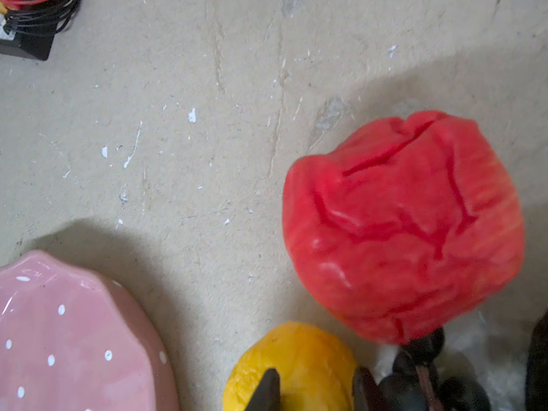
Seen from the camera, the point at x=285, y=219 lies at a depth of 3.7 in.
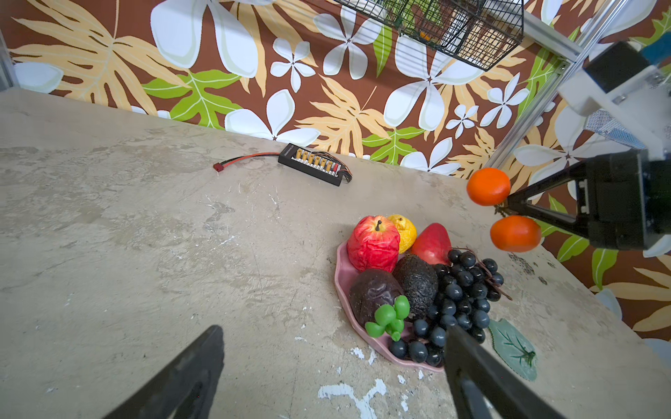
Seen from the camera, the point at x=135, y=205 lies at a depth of 12.0 in.
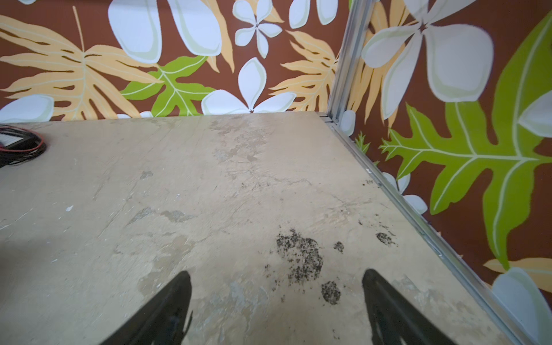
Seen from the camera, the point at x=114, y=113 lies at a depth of 16.7 in.
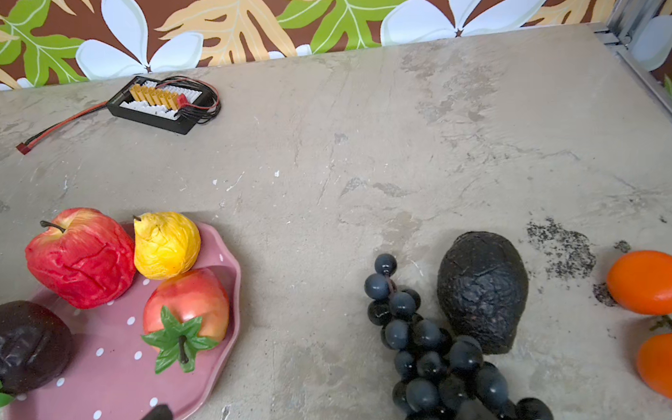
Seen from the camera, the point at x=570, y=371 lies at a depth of 9.1 in.
